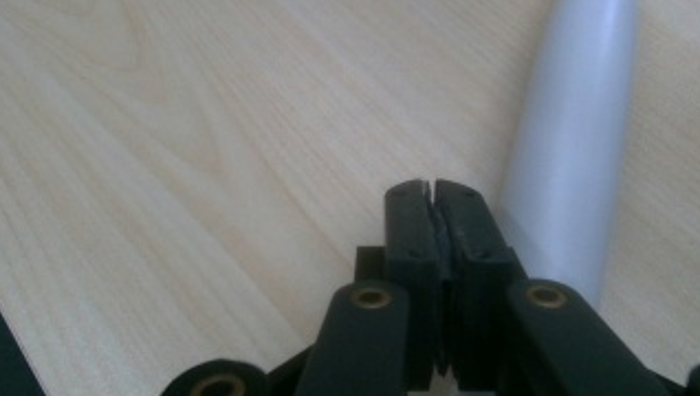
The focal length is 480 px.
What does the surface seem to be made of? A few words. Light wood or wood laminate
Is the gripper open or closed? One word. Closed
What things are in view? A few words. Black gripper, pale rounded object, tabletop
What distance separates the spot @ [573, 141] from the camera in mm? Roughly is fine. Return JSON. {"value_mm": 115}
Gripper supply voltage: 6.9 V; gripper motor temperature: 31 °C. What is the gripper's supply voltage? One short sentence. The gripper's supply voltage is 6.9 V.
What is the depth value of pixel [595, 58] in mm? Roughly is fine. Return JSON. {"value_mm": 123}
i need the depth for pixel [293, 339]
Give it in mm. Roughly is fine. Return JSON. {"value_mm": 116}
